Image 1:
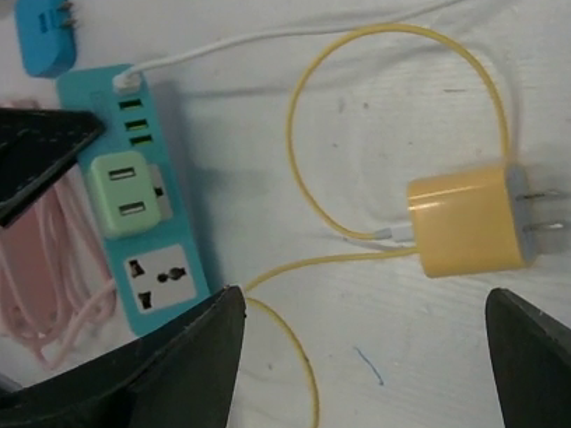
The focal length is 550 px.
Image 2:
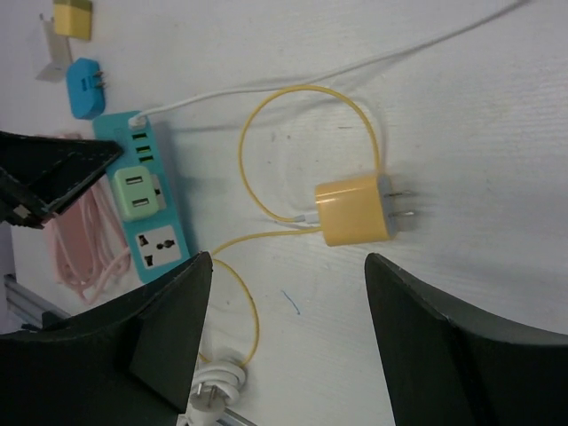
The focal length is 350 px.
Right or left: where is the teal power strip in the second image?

left

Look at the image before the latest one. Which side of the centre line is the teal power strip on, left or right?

left

